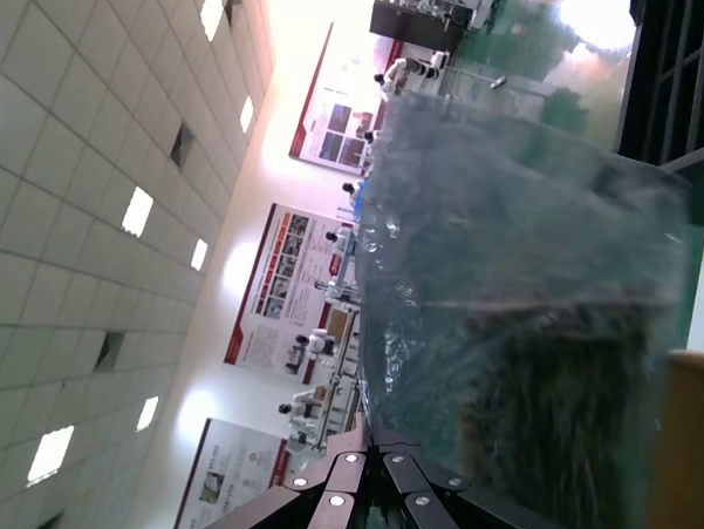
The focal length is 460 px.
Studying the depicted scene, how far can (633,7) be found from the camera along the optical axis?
62.2 cm

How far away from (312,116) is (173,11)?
362.3cm

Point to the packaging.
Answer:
(531,273)

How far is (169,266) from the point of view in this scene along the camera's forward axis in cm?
663.0

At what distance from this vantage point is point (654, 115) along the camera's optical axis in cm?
56.6

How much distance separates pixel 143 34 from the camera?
14.452ft

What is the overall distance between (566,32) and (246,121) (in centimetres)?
560.7

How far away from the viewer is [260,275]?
8.010 m

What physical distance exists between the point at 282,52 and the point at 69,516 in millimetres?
7928

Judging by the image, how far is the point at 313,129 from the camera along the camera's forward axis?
8.204m

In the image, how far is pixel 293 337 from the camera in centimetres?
784.2

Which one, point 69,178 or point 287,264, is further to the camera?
point 287,264

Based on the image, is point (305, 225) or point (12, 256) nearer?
point (12, 256)

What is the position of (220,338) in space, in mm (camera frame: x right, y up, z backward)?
(-2277, -1280, -7993)

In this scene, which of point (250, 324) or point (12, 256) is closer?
point (12, 256)

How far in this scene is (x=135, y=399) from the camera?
6.789 m

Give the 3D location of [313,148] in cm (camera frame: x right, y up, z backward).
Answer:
(-68.7, 206.5, -817.5)

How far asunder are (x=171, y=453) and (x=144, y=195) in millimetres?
4724
